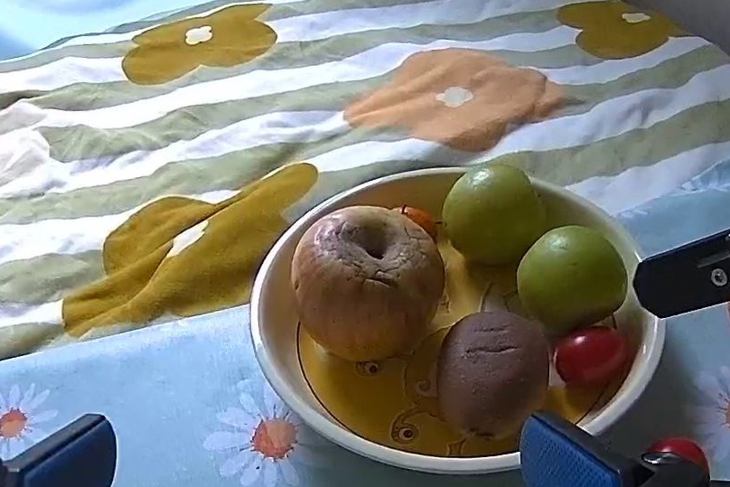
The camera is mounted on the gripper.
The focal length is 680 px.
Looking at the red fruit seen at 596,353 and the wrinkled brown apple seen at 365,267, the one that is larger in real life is the wrinkled brown apple.
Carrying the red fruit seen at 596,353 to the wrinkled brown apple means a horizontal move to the left in the frame.
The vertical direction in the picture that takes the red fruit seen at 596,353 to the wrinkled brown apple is up.
